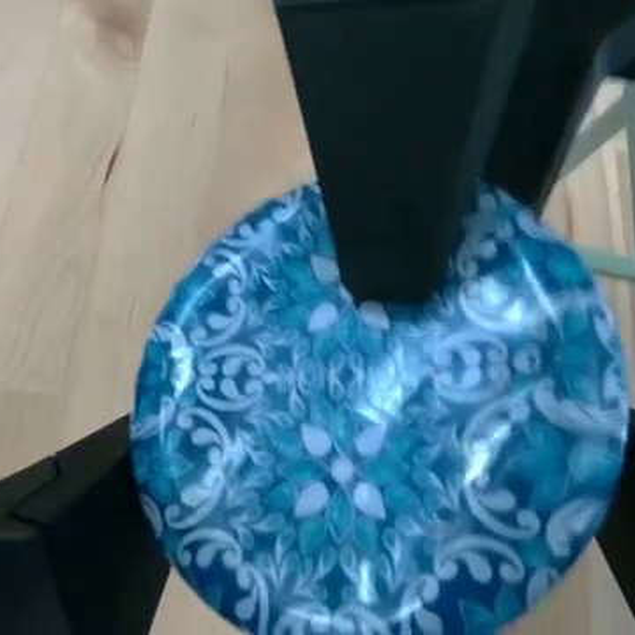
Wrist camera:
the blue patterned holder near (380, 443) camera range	7.1 cm.
